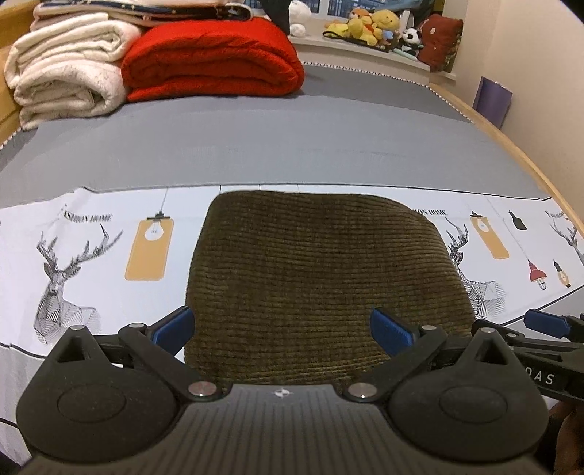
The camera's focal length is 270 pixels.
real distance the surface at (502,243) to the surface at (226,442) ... 601 millimetres
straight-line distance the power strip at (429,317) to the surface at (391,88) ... not found
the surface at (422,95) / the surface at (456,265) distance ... 1076 millimetres
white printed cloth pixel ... (91,234)
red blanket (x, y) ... (215,59)
